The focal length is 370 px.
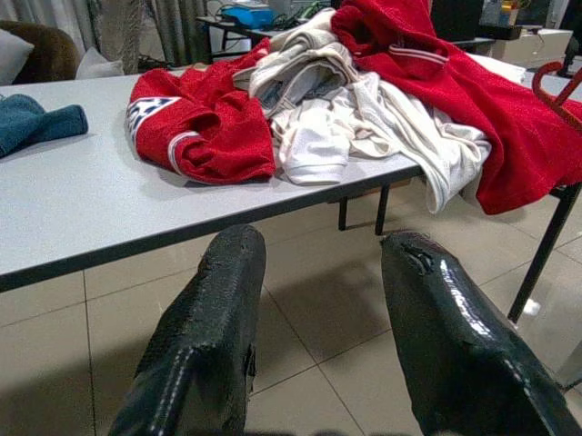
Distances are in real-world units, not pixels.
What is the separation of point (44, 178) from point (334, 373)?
0.848 meters

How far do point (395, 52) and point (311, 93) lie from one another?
133mm

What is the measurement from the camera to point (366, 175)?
0.395 metres

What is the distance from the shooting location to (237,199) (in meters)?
0.360

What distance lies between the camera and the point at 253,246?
85 millimetres

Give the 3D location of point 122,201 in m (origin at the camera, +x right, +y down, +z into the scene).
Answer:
(-0.165, -0.016, 0.357)

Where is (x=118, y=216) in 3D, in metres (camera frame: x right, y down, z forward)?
(-0.158, -0.001, 0.334)

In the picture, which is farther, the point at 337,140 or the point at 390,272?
the point at 337,140

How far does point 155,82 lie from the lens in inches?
22.67

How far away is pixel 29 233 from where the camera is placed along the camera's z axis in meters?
0.310

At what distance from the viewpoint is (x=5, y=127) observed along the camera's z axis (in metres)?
0.446

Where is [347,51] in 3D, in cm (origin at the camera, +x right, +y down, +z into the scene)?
(8.2, -24.4, 53.5)

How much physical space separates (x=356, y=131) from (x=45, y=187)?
1.186ft

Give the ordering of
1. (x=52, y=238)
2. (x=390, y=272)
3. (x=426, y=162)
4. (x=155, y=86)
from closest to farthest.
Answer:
1. (x=390, y=272)
2. (x=52, y=238)
3. (x=426, y=162)
4. (x=155, y=86)

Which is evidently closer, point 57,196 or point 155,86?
point 57,196

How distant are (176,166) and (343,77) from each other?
0.269m

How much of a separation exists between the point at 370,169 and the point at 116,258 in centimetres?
27.0

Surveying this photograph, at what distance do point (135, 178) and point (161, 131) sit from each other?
6.0 cm

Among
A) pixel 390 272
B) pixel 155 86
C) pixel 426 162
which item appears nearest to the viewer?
pixel 390 272

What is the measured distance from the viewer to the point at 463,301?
0.064 metres

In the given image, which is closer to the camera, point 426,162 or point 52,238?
point 52,238

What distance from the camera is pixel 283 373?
990 millimetres

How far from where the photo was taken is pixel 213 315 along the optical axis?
61 millimetres
